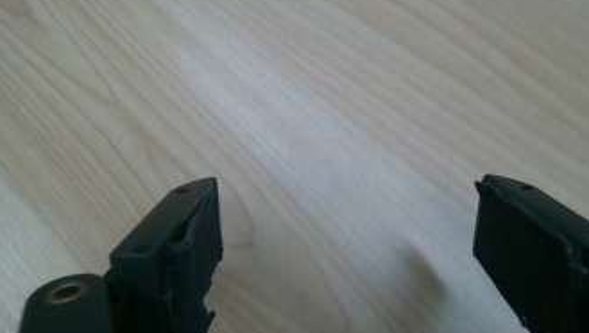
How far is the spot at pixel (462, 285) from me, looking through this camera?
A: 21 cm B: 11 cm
B
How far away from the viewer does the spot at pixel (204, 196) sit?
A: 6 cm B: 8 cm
B
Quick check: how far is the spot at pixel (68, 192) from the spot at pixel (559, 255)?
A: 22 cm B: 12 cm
B
